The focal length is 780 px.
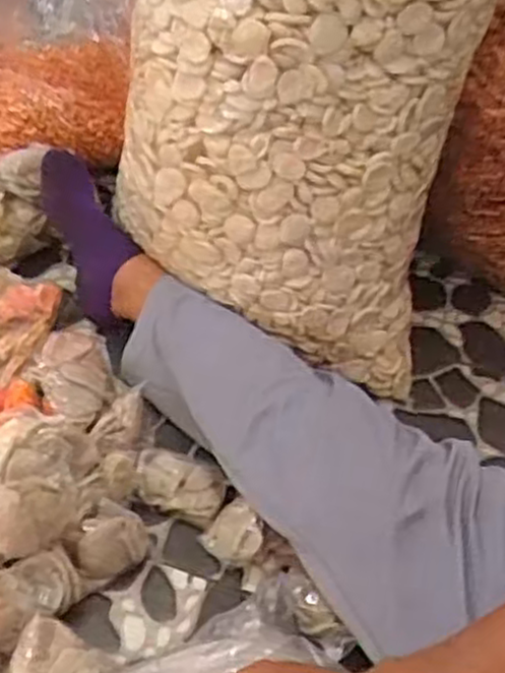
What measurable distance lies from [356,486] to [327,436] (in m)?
0.060

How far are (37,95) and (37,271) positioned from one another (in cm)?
25.2

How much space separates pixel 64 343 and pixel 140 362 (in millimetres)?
112

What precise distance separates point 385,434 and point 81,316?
19.47 inches

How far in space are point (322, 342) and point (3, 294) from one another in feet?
1.338

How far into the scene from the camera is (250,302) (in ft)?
2.950

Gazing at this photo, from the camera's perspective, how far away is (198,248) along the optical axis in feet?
2.865

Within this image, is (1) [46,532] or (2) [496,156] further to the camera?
(2) [496,156]

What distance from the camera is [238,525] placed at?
33.01 inches

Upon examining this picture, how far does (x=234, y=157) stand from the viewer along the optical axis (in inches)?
30.21

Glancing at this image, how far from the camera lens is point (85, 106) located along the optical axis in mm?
1108

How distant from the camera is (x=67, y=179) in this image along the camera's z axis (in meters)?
0.970

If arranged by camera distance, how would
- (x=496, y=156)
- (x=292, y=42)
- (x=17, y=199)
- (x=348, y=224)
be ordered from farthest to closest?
(x=17, y=199) > (x=496, y=156) > (x=348, y=224) > (x=292, y=42)

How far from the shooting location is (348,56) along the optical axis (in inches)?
27.76

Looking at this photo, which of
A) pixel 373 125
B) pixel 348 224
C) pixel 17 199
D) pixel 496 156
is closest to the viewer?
pixel 373 125

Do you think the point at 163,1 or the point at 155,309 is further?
the point at 155,309

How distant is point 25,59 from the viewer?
110.2 centimetres

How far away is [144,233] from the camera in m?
0.941

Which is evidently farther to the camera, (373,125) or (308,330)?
(308,330)

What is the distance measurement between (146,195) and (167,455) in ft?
0.974

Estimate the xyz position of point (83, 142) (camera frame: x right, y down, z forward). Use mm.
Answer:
(-244, -280, 1112)

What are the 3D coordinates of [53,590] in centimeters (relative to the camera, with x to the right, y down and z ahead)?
(-19.4, 24.7, 75.7)

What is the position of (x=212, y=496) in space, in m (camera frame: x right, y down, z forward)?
(-0.044, 0.175, 0.857)
